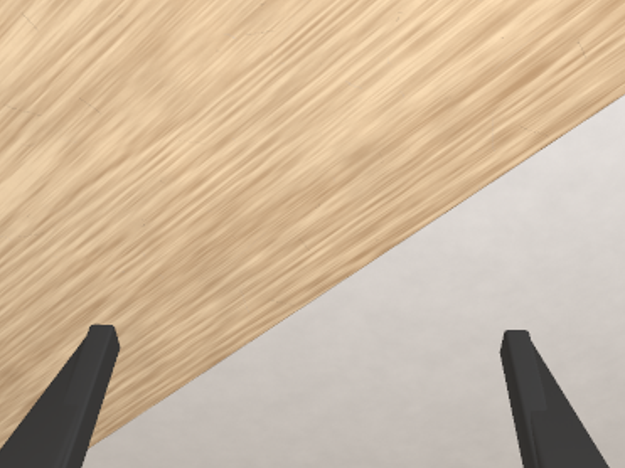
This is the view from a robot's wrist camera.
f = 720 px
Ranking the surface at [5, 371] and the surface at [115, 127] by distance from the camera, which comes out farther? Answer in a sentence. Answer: The surface at [5, 371] lies farther out.
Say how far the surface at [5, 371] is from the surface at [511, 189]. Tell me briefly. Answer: Roughly 35.3 in in a straight line.
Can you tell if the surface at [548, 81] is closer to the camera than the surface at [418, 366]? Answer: yes
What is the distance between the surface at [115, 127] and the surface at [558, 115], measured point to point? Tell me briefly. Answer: Around 8.8 in, point to point.
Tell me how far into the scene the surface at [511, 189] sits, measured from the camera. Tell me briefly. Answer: About 46.8 in from the camera.
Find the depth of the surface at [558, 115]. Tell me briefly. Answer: About 14.0 in from the camera.
